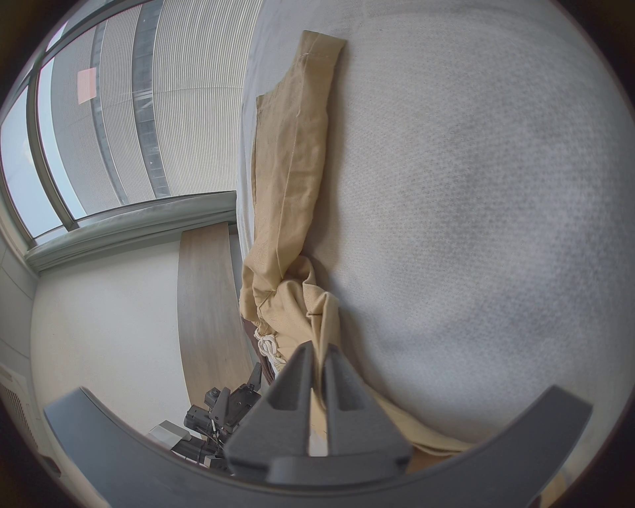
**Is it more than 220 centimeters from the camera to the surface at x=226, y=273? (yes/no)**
no

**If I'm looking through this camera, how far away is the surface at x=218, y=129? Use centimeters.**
78.7 centimeters

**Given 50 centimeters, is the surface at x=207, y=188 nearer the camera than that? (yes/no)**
no

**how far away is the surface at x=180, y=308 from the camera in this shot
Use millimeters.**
843 millimeters

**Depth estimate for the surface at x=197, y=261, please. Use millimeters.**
1045 millimeters

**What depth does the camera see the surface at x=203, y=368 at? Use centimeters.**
70.0 centimeters

